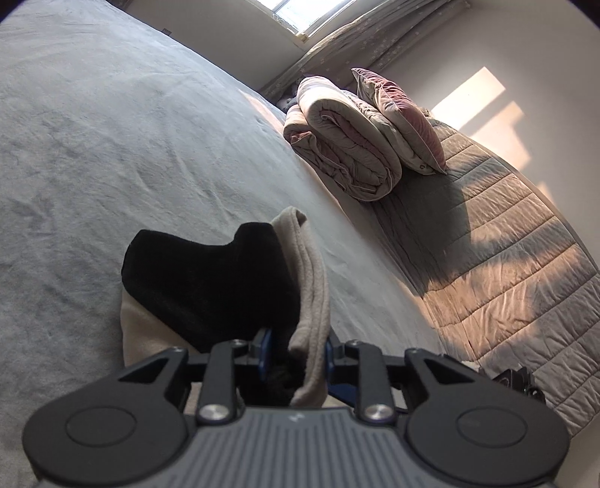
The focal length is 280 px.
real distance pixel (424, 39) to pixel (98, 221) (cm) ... 295.8
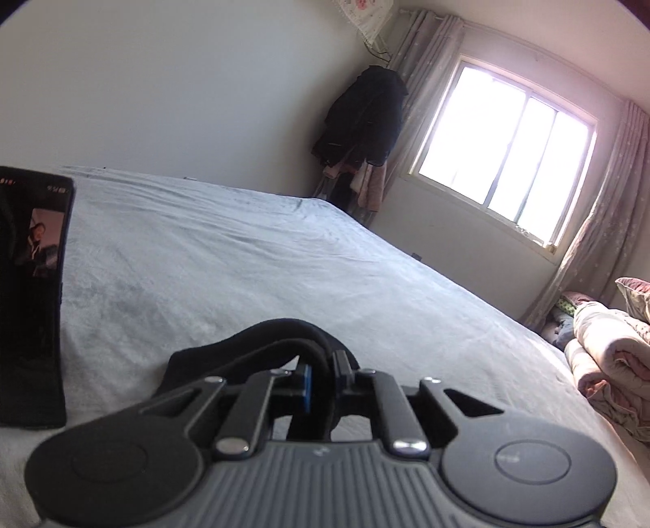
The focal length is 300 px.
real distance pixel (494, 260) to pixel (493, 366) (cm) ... 188.7
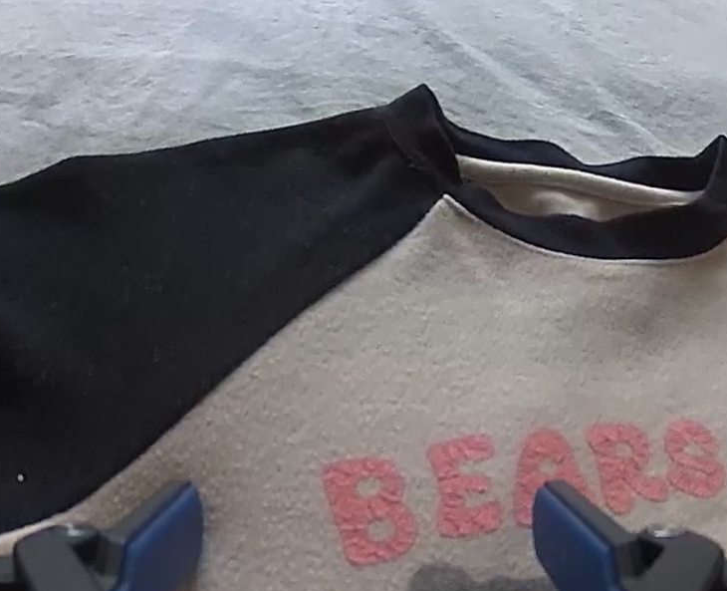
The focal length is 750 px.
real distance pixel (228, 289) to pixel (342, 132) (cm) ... 9.0
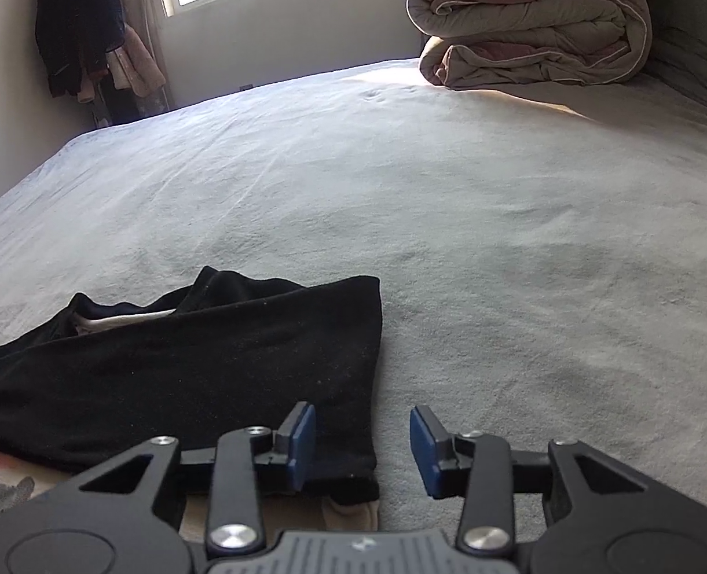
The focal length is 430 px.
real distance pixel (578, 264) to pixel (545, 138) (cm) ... 27.3
